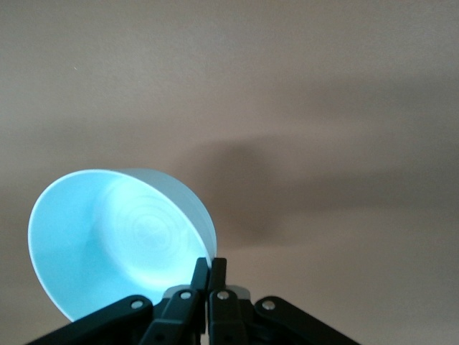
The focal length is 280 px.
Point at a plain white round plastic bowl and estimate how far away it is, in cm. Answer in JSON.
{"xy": [115, 235], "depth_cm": 20.1}
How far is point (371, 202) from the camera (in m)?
0.277
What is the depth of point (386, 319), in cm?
31.7
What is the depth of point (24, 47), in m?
0.277
